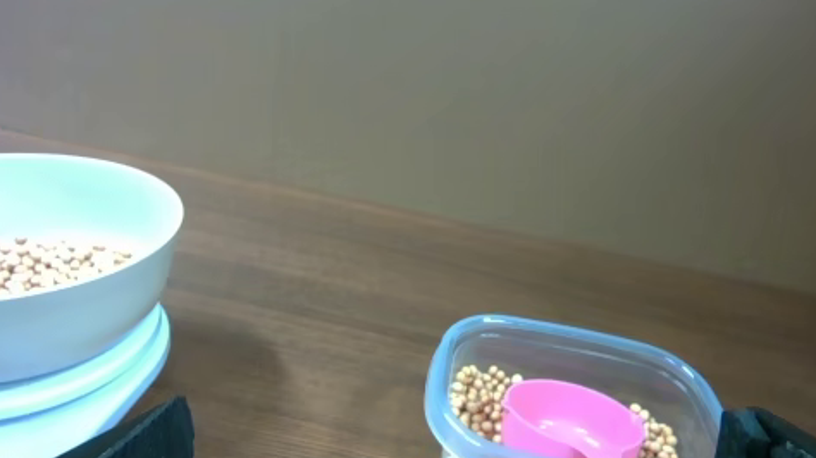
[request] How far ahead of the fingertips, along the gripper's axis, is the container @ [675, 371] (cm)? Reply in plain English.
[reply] To be level with the container @ [675, 371], the gripper must still advance 19.7cm.
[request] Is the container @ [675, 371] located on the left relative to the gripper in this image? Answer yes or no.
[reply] No
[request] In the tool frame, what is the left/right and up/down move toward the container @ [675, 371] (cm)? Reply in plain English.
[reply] Aligning the claw with the container @ [675, 371] in the gripper's frame takes 12.5cm right and 14.5cm down.
